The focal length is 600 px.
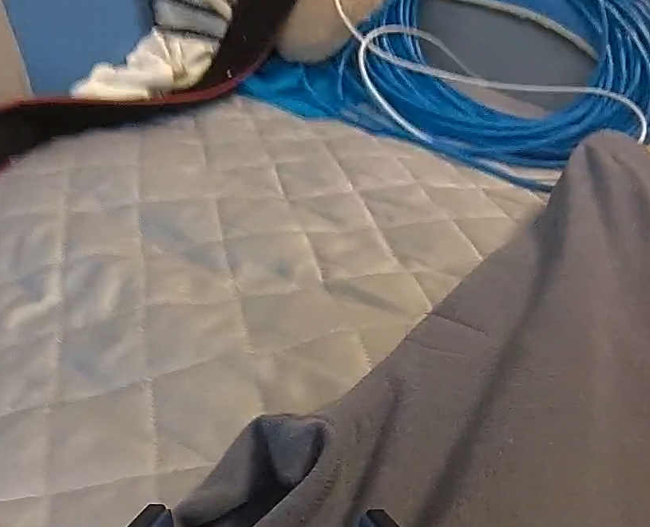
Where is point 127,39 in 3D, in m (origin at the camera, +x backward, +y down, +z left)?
(-0.487, -0.207, 0.167)

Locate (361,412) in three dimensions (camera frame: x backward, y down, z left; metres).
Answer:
(-0.198, 0.050, -0.013)

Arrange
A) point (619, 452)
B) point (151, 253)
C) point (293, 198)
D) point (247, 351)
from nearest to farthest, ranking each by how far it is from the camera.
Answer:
point (619, 452), point (247, 351), point (151, 253), point (293, 198)

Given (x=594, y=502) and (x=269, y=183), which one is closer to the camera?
(x=594, y=502)

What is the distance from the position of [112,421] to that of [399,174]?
26.2cm

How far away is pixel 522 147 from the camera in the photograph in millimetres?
445

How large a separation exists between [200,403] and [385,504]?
9.3 cm

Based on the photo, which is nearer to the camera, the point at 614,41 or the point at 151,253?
the point at 151,253

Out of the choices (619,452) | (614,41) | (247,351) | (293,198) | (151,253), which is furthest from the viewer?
(614,41)

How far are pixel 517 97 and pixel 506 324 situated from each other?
13.03 inches

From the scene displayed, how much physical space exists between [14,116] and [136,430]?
276 millimetres

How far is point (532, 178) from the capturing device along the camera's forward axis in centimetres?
42.6

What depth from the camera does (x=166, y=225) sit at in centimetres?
33.0

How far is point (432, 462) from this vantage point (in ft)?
0.606

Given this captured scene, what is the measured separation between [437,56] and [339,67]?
0.336 feet

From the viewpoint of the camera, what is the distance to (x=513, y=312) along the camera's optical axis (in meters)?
0.250

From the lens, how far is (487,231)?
0.352m

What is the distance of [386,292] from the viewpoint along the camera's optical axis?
0.961 ft

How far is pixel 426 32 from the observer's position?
1.826 feet

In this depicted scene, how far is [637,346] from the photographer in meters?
0.244

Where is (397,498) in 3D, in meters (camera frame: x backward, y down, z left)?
(-0.171, 0.071, -0.023)

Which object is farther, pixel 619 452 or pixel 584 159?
pixel 584 159

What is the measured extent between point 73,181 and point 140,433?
20.6 cm
